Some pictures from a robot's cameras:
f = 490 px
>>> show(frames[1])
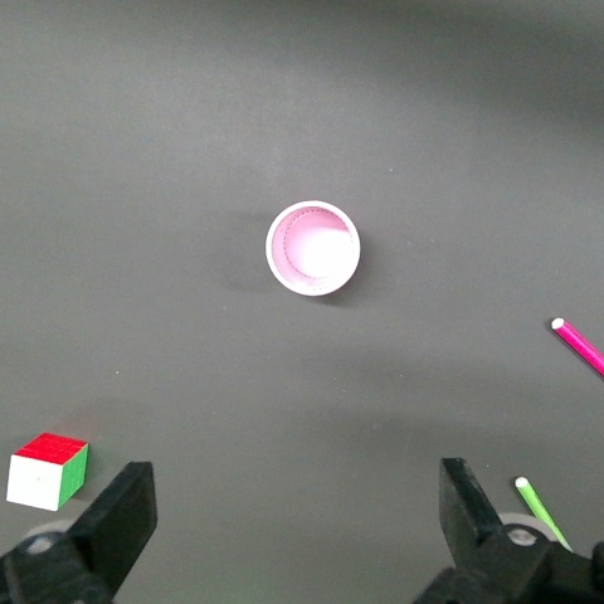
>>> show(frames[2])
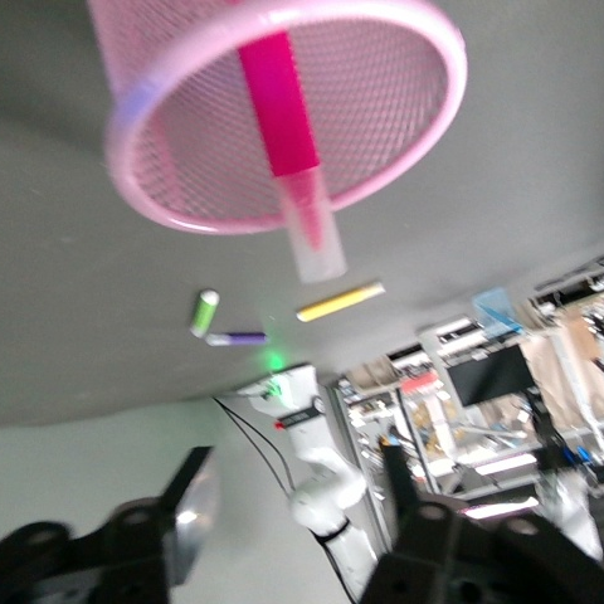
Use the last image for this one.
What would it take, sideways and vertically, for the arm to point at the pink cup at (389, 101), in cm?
2.9 centimeters right and 12.7 centimeters up, then it's aligned.
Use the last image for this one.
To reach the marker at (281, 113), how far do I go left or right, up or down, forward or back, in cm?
0.3 centimeters left, 11.8 centimeters up and 1.9 centimeters back, gripper frame.
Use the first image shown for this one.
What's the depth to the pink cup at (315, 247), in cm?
Depth: 55.1 centimeters.
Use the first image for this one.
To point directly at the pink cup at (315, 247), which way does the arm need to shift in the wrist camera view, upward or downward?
Camera frame says up.
